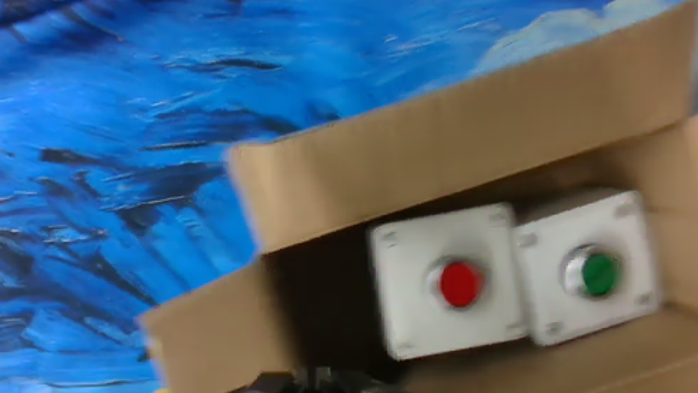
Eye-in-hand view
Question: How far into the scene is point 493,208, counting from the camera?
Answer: 0.350 meters.

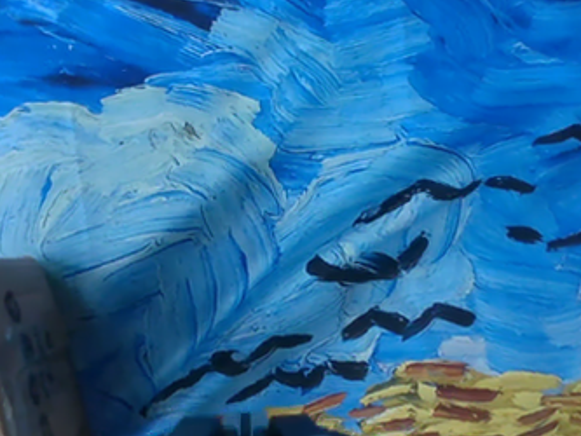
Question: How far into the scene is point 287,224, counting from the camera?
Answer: 0.435 meters.

